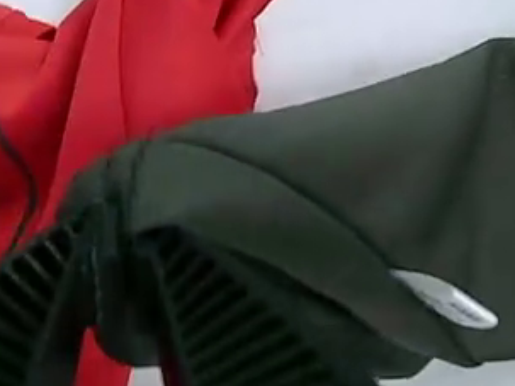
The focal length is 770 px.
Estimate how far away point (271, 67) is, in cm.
25.1
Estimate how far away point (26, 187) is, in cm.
24.3
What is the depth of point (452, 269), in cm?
18.9
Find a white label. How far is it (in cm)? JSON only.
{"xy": [446, 300], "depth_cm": 18.7}
